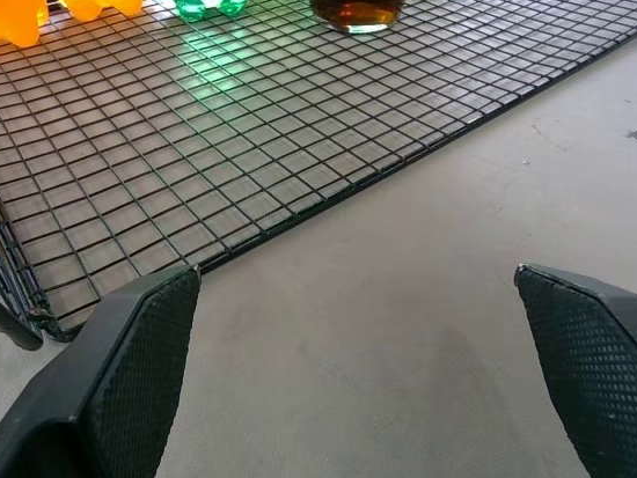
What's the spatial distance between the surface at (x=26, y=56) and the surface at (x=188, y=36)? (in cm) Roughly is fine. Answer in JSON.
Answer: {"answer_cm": 9}
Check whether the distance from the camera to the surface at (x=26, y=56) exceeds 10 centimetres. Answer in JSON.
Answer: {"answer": true}
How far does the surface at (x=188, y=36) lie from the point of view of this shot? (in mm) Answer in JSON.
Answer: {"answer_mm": 272}
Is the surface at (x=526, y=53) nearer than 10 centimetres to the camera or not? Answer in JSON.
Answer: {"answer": false}
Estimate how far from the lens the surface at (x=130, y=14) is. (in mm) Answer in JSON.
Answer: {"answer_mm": 276}
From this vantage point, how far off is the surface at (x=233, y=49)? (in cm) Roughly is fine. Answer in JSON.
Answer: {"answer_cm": 26}
